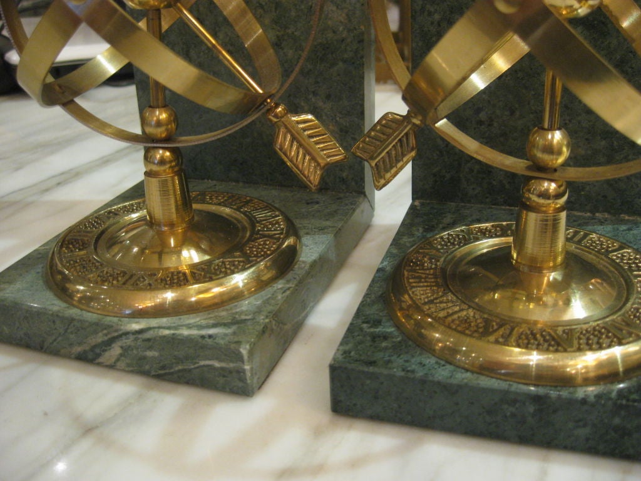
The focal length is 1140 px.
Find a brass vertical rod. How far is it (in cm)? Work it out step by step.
Location: (157, 34)
Edges: (153, 9), (157, 106)
Size in the image = √((157 - 153)² + (106 - 9)²) = 97 px
Real size ≈ 3.7 cm
Depth = focal length × real size / size in the image = 1140 × 3.7 / 97 = 43.5 cm
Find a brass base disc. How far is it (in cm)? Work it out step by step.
Location: (173, 258)
Edges: (46, 275), (298, 240)
Size in the image = √((298 - 46)² + (275 - 240)²) = 254 px
Real size ≈ 9.8 cm
Depth = focal length × real size / size in the image = 1140 × 9.8 / 254 = 44.0 cm
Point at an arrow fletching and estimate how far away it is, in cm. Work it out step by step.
Location: (389, 146)
Edges: (374, 186), (408, 112)
Size in the image = √((408 - 374)² + (186 - 112)²) = 81 px
Real size ≈ 2.7 cm
Depth = focal length × real size / size in the image = 1140 × 2.7 / 81 = 38.0 cm
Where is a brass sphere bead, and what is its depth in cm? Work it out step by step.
Location: (548, 148)
Edges: (528, 153), (571, 142)
Size in the image = √((571 - 528)² + (153 - 142)²) = 44 px
Real size ≈ 1.5 cm
Depth = focal length × real size / size in the image = 1140 × 1.5 / 44 = 38.9 cm
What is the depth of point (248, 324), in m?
0.404
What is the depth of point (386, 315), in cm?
40.6
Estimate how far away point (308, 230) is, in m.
0.476
